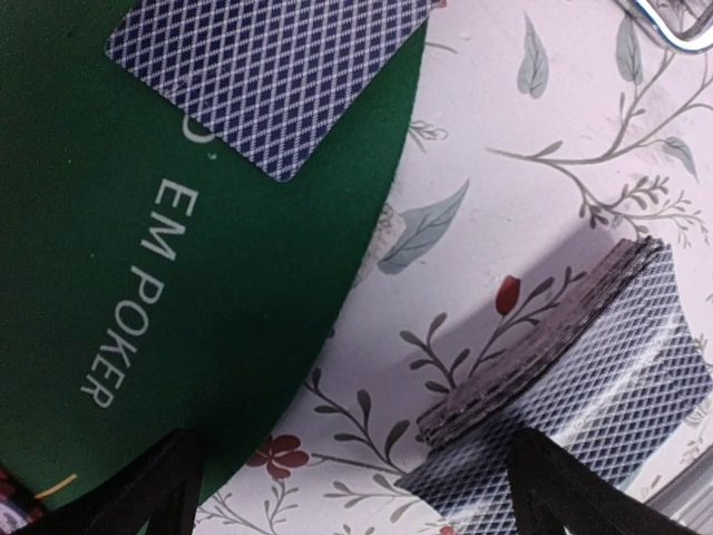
Query: distance camera the deck @ <579, 379>
In cm, please. Round it. Answer in a sentence.
Result: From the lens, the deck @ <579, 379> is about 9 cm away.
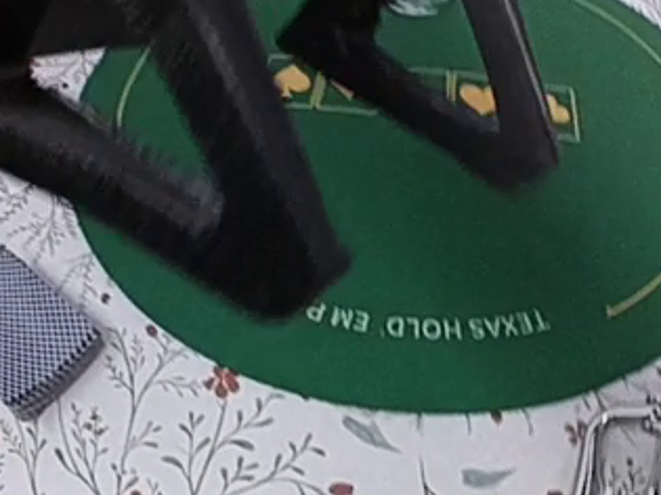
Query: distance camera the surface at <66, 45>
In cm, please. Round it. Answer in a sentence.
Result: From the lens, the surface at <66, 45> is about 13 cm away.
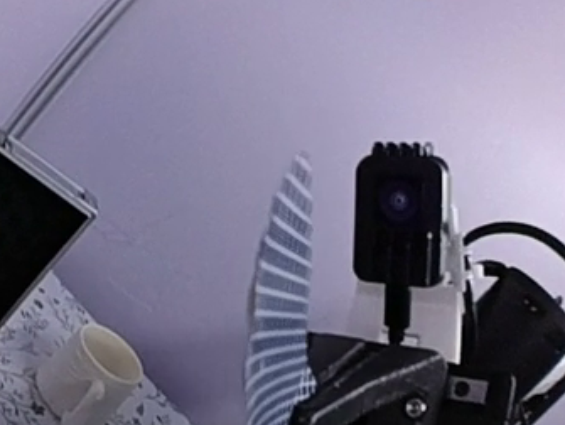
Query: distance camera the cream mug @ <91, 375>
In cm, please. Round it. Answer in a sentence.
Result: From the lens, the cream mug @ <91, 375> is about 56 cm away.
